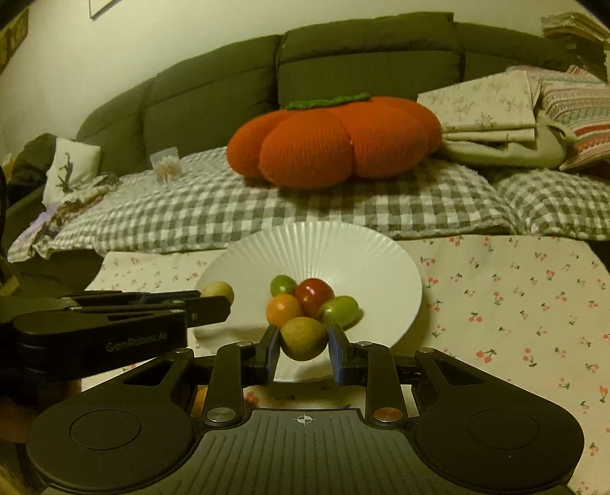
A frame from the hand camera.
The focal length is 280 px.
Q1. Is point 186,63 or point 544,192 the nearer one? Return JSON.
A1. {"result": "point 544,192"}

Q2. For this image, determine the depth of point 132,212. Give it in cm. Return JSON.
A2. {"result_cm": 46.2}

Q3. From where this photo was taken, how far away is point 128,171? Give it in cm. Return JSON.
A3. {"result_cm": 95.3}

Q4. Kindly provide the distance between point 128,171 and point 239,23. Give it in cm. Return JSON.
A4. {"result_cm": 75.1}

